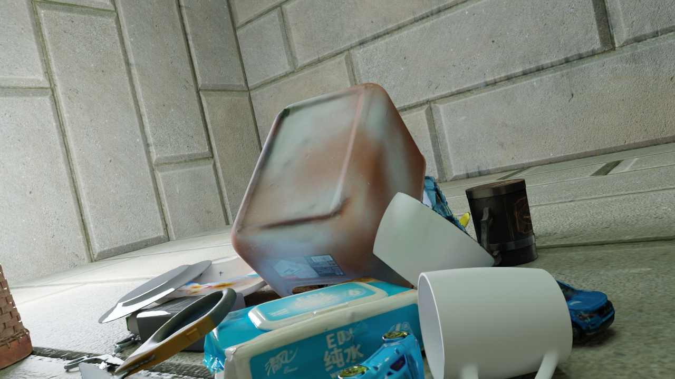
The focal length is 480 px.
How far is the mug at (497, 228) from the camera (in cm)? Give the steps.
Opposite edges: (494, 182), (509, 266)
Real span ~ 11.7 cm
Apparent span = sqrt((509 - 494)**2 + (266 - 182)**2) = 85 px
Distance from the camera = focal length * real span / apparent span = 480 * 11.7 / 85 = 66.1 cm
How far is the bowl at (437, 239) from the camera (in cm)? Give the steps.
Opposite edges: (394, 195), (492, 265)
Real span ~ 11.9 cm
Apparent span = sqrt((492 - 394)**2 + (265 - 195)**2) = 120 px
Distance from the camera = focal length * real span / apparent span = 480 * 11.9 / 120 = 47.6 cm
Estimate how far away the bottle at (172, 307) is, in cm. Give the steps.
Opposite edges: (128, 316), (242, 308)
Real span ~ 15.0 cm
Apparent span = sqrt((242 - 128)**2 + (316 - 308)**2) = 114 px
Distance from the camera = focal length * real span / apparent span = 480 * 15.0 / 114 = 63.2 cm
